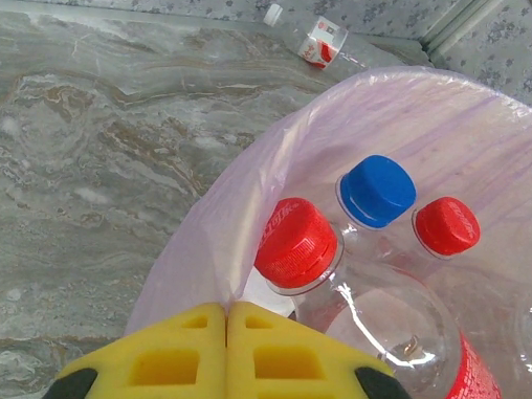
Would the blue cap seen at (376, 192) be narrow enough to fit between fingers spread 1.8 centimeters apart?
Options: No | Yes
No
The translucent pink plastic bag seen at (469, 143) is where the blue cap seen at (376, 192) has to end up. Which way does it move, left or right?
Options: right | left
right
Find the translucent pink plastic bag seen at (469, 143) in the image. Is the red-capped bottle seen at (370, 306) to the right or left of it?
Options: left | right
left
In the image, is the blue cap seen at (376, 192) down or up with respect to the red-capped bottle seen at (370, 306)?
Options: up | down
up
